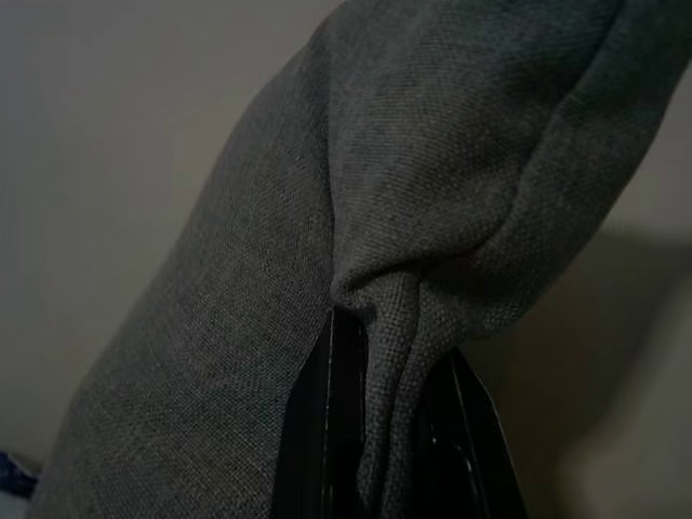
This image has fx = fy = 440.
From the camera's point of view, is point x=508, y=183 more than 2 inches away? True or false?
Answer: true
From the camera's point of view, is the pillow at x=433, y=184 more than 1 inch away? True or false?
Answer: true
From the camera's point of view, is point x=509, y=308 more than 1 inch away? True or false?
Answer: true
